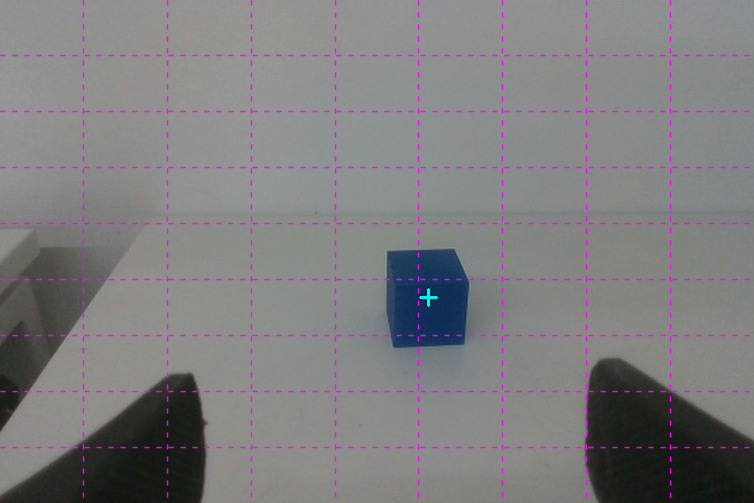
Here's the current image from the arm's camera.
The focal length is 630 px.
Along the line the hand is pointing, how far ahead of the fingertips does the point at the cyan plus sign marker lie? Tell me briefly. 10.8 inches forward.
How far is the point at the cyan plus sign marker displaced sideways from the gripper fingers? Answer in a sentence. My estimate is 1.1 inches to the right.
